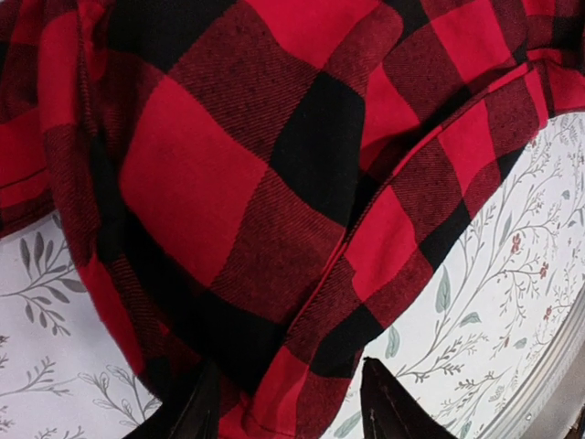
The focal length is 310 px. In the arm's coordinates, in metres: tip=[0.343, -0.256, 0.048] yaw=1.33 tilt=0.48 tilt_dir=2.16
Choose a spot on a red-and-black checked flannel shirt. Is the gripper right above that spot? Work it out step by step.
Red-and-black checked flannel shirt: pixel (302, 151)
Going straight down, the gripper lands at: (286, 366)
Error right in the picture ≈ 0.006 m
Error up in the picture ≈ 0.071 m
Picture right, in the arm's axes = (cos(yaw), sin(yaw)) = (cos(1.33), sin(1.33)) = (0.238, 0.971)
Picture up, in the arm's axes = (-sin(yaw), cos(yaw)) = (-0.971, 0.238)
Move = error right · picture right + error up · picture up = 0.006 · (0.238, 0.971) + 0.071 · (-0.971, 0.238) = (-0.068, 0.023) m
Target = tip + move = (0.343, -0.256) + (-0.068, 0.023) = (0.275, -0.233) m
Distance to move = √((-0.068)² + 0.023²) = 0.072 m
Lined up (within 0.02 m)? 0.072 ≥ 0.02, so no
